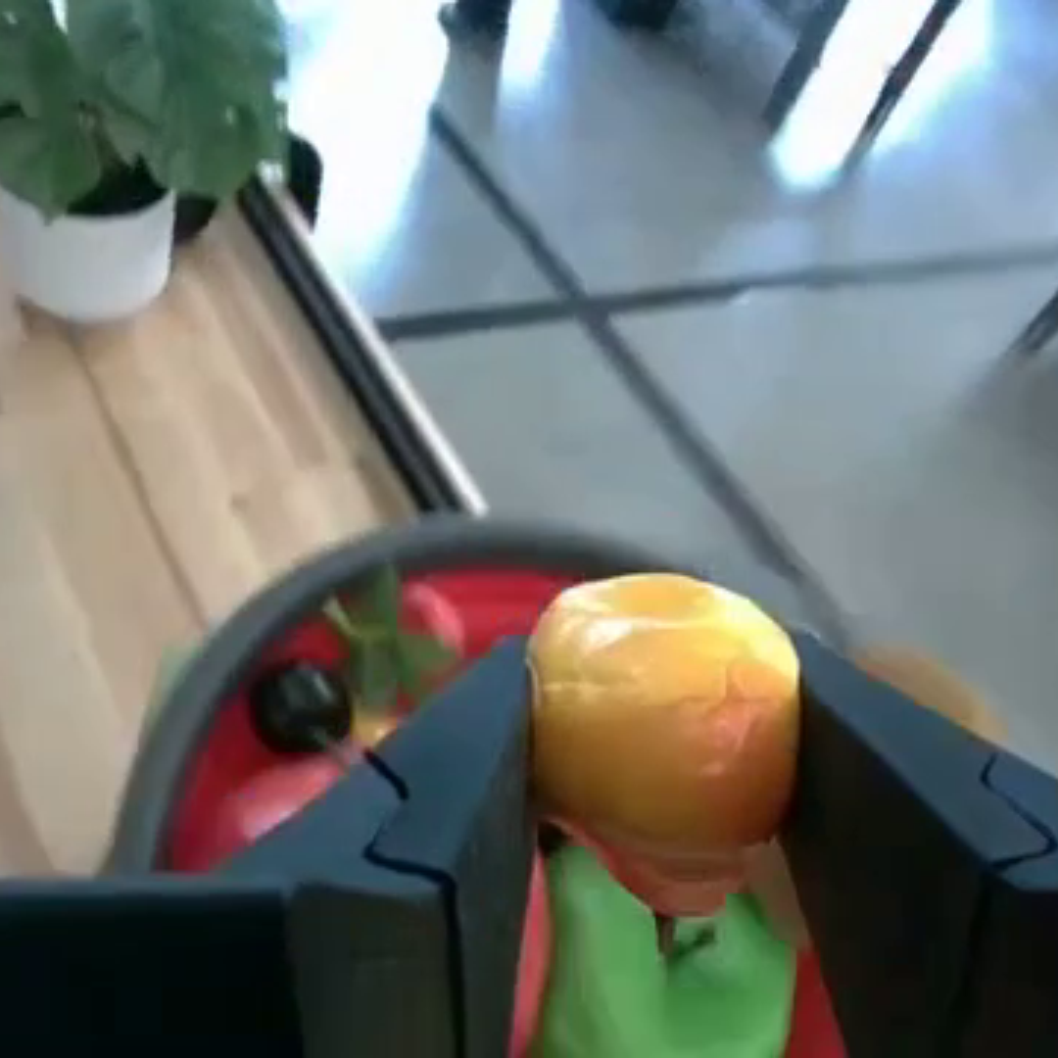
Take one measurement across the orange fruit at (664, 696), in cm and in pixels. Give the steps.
Actual size ≈ 3.5 cm
Endpoints: (664, 574), (664, 912)
Size in pixels = 912 - 574 = 338 px
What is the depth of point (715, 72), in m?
3.364
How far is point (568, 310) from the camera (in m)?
2.185
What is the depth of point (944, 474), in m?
2.271
